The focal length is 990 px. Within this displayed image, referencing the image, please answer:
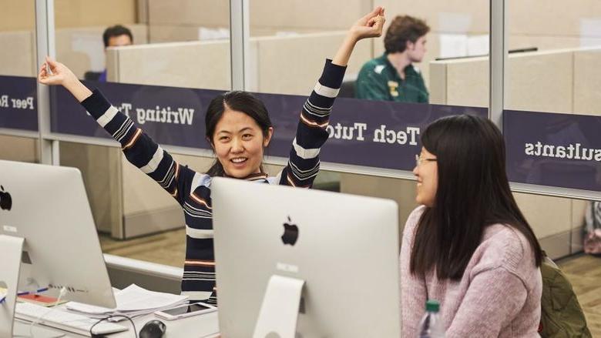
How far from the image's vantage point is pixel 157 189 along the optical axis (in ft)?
16.8

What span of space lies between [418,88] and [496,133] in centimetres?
173

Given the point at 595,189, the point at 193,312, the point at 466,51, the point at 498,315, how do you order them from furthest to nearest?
the point at 466,51, the point at 595,189, the point at 193,312, the point at 498,315

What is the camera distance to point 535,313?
227cm

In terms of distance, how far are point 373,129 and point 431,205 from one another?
1552 mm

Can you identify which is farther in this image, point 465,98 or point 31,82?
point 31,82

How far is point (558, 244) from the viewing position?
3.85m

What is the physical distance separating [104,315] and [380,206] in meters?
1.17

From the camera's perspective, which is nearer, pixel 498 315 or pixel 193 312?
pixel 498 315

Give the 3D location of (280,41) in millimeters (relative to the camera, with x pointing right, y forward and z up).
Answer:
(-99, 4758, 614)

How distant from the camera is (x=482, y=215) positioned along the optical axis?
2262 mm

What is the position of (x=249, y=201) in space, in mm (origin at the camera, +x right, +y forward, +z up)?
(-110, 2121, -70)

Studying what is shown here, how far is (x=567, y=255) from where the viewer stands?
12.6ft

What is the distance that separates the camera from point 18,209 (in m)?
2.56

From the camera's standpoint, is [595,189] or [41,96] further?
[41,96]

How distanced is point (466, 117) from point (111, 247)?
3.51 m

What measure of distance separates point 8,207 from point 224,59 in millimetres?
2046

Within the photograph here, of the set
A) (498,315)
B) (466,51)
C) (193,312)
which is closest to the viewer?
(498,315)

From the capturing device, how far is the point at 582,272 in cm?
386

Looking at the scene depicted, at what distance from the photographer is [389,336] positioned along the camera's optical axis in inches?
76.8

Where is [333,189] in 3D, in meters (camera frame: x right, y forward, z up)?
(0.14, 4.26, -0.09)

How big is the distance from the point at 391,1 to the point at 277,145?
141 cm

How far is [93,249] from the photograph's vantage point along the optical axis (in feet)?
8.02
